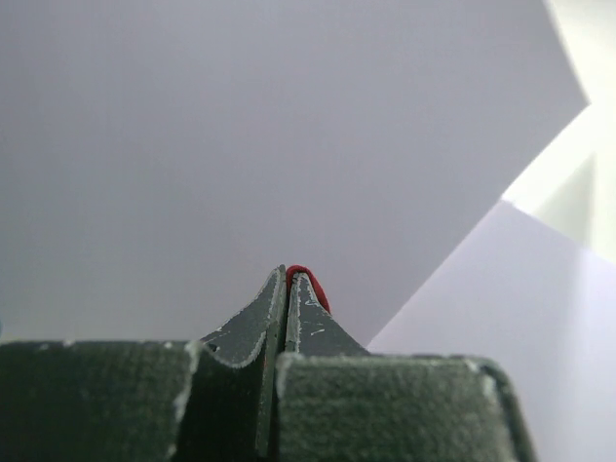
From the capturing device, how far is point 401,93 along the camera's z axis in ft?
2.65

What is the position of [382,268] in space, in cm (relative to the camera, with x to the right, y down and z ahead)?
(20.4, 10.3, 104.6)

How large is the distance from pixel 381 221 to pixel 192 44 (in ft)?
1.90

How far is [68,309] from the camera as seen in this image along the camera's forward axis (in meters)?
0.78

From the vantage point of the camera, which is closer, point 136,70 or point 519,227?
point 136,70

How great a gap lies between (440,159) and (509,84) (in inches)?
9.29

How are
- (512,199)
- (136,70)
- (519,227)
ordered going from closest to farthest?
1. (136,70)
2. (519,227)
3. (512,199)

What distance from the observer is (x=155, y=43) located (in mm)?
608

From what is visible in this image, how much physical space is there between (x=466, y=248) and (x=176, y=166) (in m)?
0.85

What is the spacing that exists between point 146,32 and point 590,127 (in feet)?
3.85

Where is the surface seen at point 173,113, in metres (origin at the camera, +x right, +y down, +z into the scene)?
(-0.236, -0.207, 0.670)

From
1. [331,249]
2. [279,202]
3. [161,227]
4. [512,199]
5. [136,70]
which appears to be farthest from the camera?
[512,199]

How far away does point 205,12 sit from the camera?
0.61 metres

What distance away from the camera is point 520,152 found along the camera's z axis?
1.03 m

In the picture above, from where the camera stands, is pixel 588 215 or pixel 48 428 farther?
pixel 588 215

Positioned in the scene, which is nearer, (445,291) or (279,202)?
(279,202)

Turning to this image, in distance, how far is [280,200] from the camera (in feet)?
2.72

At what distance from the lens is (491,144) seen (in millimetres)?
973

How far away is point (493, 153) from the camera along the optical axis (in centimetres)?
99.0

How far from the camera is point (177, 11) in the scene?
59.7 cm

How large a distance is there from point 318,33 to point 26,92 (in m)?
0.49

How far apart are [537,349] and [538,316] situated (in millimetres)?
80

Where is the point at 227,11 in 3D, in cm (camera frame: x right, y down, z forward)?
(-13.2, -36.0, 62.2)
